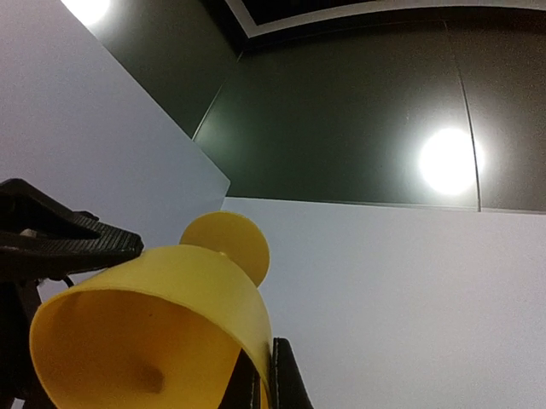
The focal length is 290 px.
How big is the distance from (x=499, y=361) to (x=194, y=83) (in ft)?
4.411

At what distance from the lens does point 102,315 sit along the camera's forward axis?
107 millimetres

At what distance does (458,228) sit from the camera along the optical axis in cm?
51.1

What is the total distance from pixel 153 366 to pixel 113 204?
478mm

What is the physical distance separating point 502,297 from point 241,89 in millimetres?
1177

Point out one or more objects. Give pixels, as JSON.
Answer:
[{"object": "glass", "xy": [171, 298]}]

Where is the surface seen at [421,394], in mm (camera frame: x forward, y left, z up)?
(392, -272, -335)

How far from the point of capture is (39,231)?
0.333ft

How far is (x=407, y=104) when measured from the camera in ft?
2.575

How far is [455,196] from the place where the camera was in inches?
23.32

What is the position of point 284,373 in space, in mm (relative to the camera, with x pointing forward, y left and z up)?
(71, -5, -46)

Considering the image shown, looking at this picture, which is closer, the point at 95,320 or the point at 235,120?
the point at 95,320

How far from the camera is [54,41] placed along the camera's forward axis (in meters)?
0.371

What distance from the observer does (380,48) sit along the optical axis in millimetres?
963

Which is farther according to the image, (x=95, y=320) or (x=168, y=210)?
(x=168, y=210)

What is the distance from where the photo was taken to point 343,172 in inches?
30.32

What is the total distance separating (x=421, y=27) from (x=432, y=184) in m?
0.764

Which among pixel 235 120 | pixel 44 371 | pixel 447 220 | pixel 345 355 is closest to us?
pixel 44 371
